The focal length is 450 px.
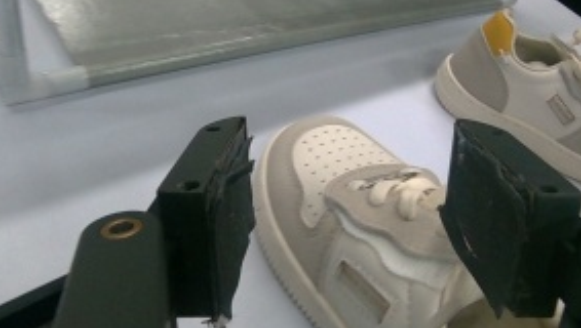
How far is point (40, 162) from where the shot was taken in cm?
19.5

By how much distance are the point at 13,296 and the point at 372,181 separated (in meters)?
0.133

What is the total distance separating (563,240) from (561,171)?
26.7 centimetres

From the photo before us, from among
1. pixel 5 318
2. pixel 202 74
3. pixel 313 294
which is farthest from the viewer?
pixel 202 74

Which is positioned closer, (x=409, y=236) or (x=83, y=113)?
(x=409, y=236)

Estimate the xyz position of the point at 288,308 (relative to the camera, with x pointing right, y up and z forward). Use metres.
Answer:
(0.000, -0.059, 0.184)

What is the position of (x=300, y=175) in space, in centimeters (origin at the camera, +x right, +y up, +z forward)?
(0.5, -0.5, 18.5)

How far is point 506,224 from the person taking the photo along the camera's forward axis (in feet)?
0.271

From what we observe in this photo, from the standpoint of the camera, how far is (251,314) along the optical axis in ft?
0.584

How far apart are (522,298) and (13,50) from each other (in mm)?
206

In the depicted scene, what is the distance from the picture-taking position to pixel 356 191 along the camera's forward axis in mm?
167

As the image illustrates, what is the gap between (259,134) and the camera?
0.792 feet

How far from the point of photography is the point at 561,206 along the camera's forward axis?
7.3cm

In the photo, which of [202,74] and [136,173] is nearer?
[136,173]

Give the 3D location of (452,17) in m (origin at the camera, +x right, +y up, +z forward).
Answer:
(0.154, 0.139, 0.410)

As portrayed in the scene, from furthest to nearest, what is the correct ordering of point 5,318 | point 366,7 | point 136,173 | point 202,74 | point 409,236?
point 366,7, point 202,74, point 136,173, point 409,236, point 5,318

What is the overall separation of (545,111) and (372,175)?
0.593ft

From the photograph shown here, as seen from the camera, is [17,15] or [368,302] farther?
[17,15]

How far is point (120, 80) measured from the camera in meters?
0.235

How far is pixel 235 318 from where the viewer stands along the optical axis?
6.90 inches

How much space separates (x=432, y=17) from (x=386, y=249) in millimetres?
304

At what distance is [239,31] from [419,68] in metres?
0.139

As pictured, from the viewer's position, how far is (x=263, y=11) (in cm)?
31.5
